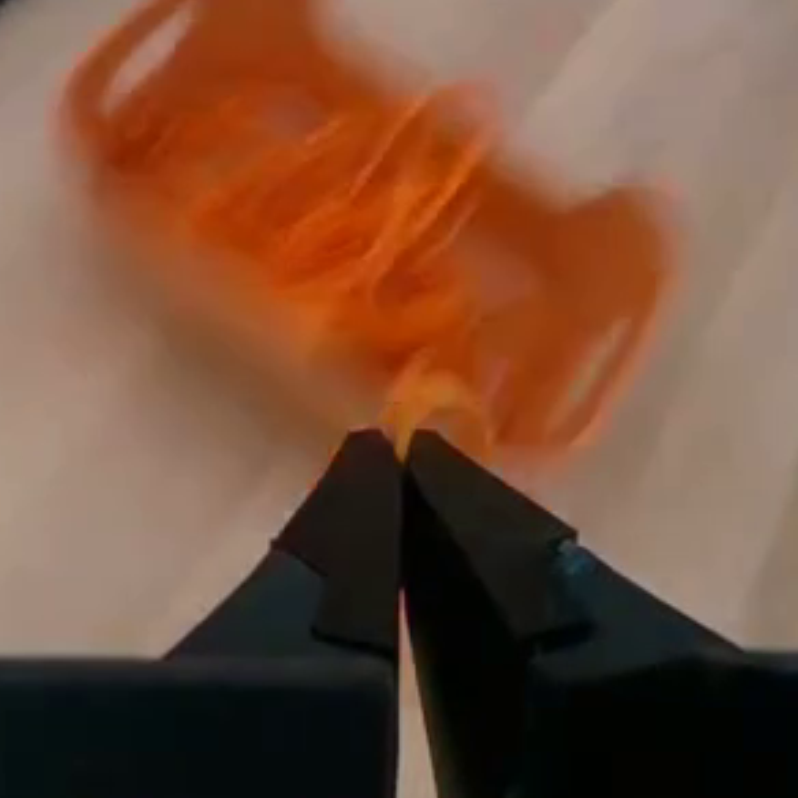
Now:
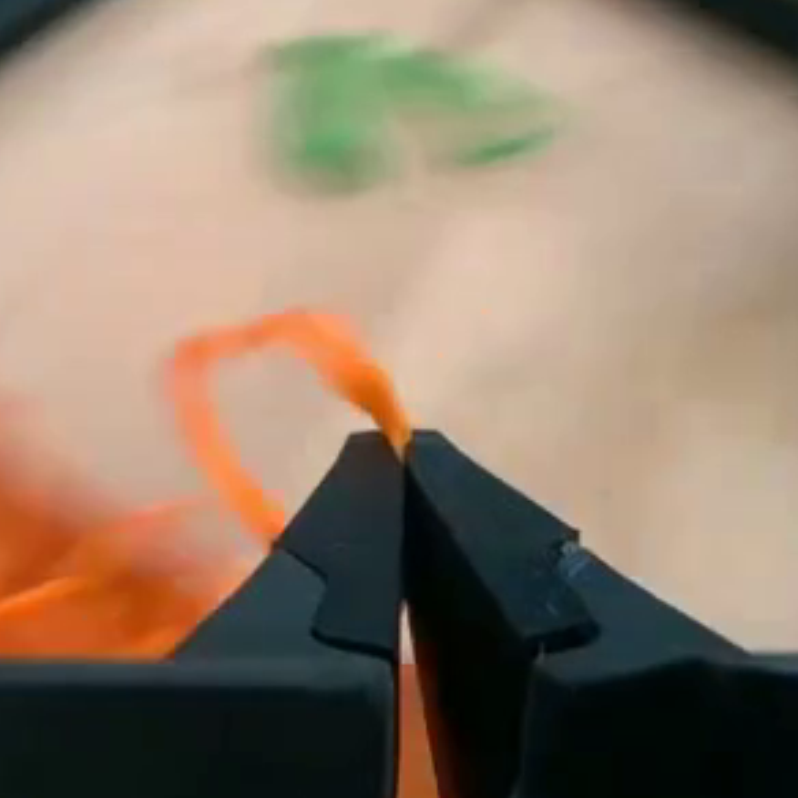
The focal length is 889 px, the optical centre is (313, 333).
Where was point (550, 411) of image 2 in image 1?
[711, 98]
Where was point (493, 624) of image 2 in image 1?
on the gripper
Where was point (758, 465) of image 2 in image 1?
out of view
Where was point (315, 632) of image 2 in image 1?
on the gripper
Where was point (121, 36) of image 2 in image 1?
out of view
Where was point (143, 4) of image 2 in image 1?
out of view
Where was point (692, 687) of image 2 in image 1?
on the gripper
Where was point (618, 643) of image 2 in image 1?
on the gripper
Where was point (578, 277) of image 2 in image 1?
out of view
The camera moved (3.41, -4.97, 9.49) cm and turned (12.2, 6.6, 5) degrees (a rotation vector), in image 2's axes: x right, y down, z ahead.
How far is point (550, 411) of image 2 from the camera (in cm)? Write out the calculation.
In image 1: (711, 98)
Lens distortion: small
With the camera's turn undone = (711, 98) rotated by (-12.2, -6.6, -5) degrees = (570, 271)
Shift in y = 271 - 411 = -140 px
Pixels from centre = 271 - 333 = -62 px
Depth = (focal length * move down - pixels from centre * move ahead) / shift = (889 * (-4.97) - (-62) * 9.49) / (-140) = (-4418.33 - (-588.38)) / (-140) = -3829.95 / (-140) = 27.4 cm
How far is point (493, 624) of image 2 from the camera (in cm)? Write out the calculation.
In image 1: it moves with the camera, so can't triangulate
Estimated depth ~ 6.7 cm
